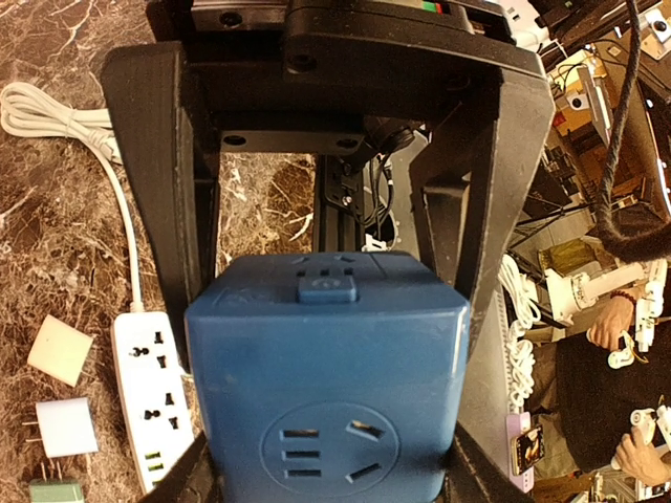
- Distance from the surface at 427,189 to the surface at 73,179? Measure in metres. Roughly is fine.
- Roughly 0.32 meters
- What's the camera's distance to the surface at 95,45? Measure in metres. Roughly is fine.
- Roughly 0.33 meters
- Camera-to-surface at 403,479 range? Measure in metres. Roughly is fine.
- Roughly 0.08 meters
- Looking at this photo, is the surface at 427,189 or the surface at 141,400 farther from where the picture was taken?
- The surface at 141,400
- Checking: how far is the surface at 271,284 from my camera right now? Measure in metres. Roughly is fine.
- Roughly 0.08 meters
- Next: the surface at 73,179 or the surface at 66,422, which is closer to the camera?
- The surface at 66,422
